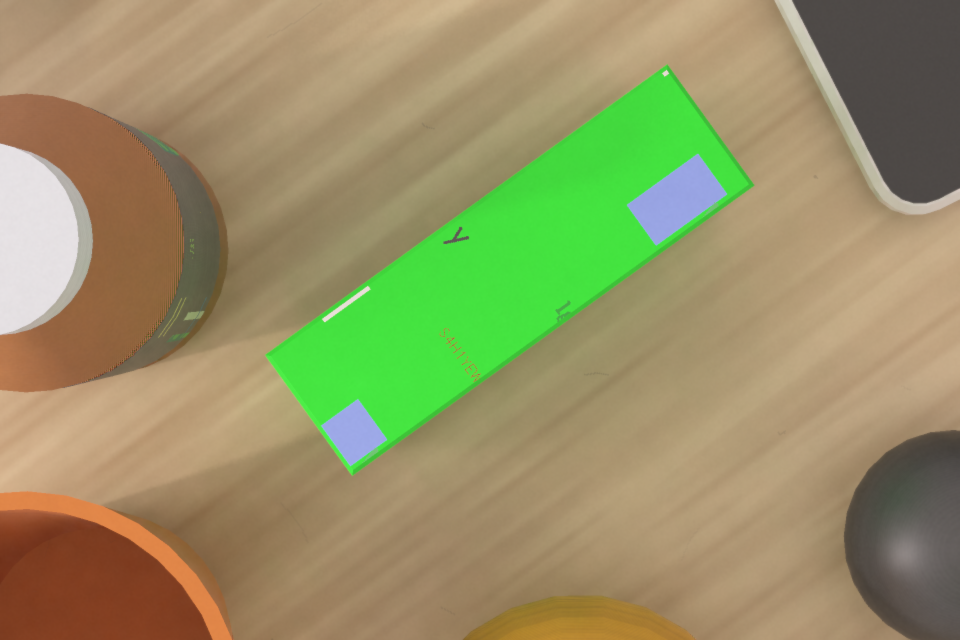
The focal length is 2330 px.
What's the depth to point (x=376, y=390)? Tell me briefly.
Answer:
The z-distance from the camera to point (x=376, y=390) is 15.8 in.
From the camera's point of view, is the box @ (x=509, y=270) more than 10 in away? (yes/no)
Answer:
Yes.
In terms of depth, which comes first from the camera: point (x=229, y=453) or point (x=489, y=199)? Tell me briefly.
Answer:
Point (x=229, y=453) and point (x=489, y=199) differ in depth, and the closer of them is point (x=489, y=199).
Give the depth of point (x=561, y=52) relative to the camera. Tell me briefly.
Answer:
Point (x=561, y=52) appears at a camera distance of 18.6 in.
From this vantage point, how far off is point (x=485, y=362)? Tell me briefly.
Answer:
Along the camera's viewing axis, point (x=485, y=362) is 15.8 in out.
How much greater is the camera distance to point (x=845, y=376) than to point (x=10, y=143)? Tell me briefly.
Answer:
The range offset of point (x=845, y=376) beyond point (x=10, y=143) is 3.8 in.
